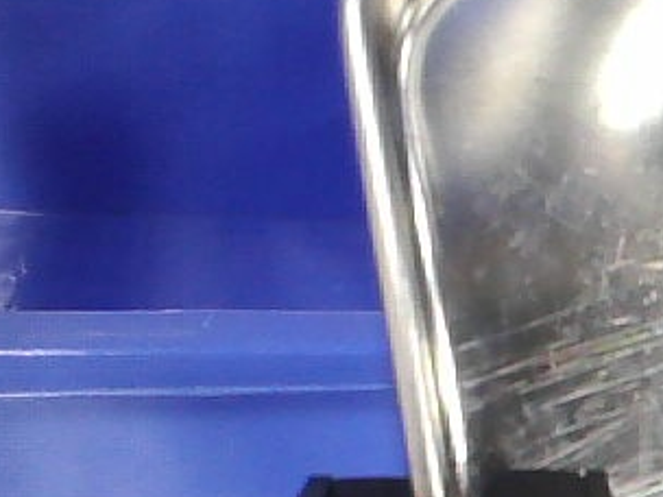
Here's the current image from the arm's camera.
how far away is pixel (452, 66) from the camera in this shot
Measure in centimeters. 14.6 centimeters
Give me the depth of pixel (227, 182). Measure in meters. 0.606 meters
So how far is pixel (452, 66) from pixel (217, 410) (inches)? 7.2 inches
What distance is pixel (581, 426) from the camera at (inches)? 5.8 inches
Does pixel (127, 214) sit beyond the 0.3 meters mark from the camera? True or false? True
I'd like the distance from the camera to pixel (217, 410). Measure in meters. 0.308 meters
